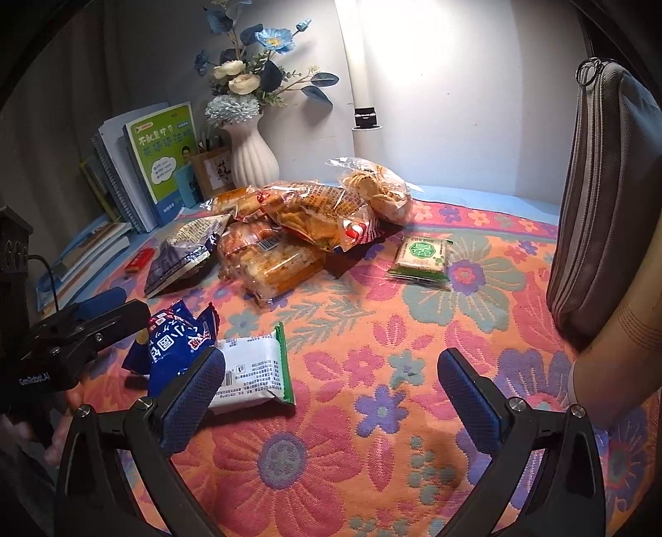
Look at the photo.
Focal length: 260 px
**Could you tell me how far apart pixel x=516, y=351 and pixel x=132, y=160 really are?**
approximately 68.2 cm

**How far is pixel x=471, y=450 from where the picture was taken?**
approximately 10.2 cm

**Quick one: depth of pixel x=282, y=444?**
approximately 12.7 cm

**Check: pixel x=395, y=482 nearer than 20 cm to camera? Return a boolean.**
true

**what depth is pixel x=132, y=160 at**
approximately 38.3 cm

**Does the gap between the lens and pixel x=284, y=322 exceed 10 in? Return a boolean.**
false

